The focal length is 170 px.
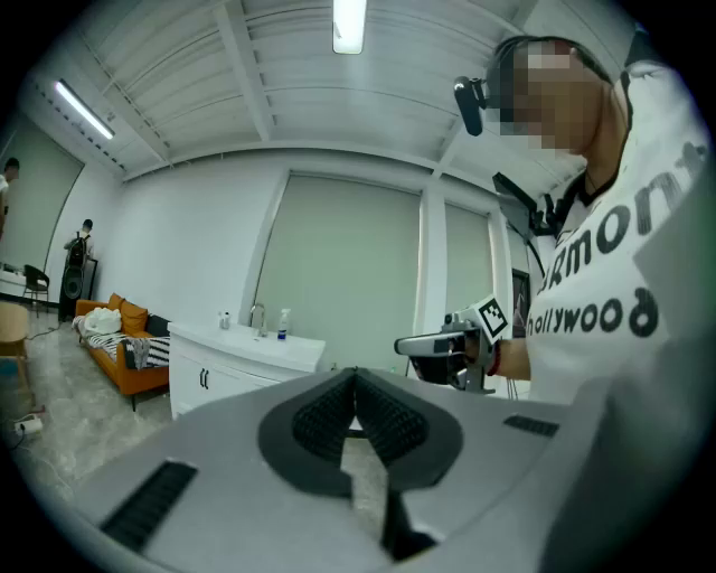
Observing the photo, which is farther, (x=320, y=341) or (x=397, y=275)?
(x=397, y=275)

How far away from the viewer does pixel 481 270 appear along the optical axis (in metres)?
1.678

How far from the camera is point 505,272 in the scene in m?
1.543

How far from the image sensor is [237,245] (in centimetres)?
132.6

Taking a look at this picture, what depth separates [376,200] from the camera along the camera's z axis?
1696 millimetres

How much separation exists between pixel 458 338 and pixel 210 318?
1.757 meters

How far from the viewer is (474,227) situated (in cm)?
176.2

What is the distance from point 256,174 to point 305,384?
2154 millimetres

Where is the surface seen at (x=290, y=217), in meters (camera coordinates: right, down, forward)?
(-0.689, -0.698, 1.586)

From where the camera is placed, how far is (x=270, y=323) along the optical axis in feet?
4.658

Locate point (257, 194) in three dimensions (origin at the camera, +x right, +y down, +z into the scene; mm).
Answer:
(-1002, -922, 1425)

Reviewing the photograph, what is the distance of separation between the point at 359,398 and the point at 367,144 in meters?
1.995

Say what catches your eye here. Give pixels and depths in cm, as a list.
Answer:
- cabinet (235, 364): 76.1 cm

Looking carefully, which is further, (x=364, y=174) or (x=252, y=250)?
(x=364, y=174)

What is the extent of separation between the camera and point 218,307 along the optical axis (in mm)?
1221

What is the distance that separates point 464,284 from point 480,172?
134.3 cm

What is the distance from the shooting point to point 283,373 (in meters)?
0.780
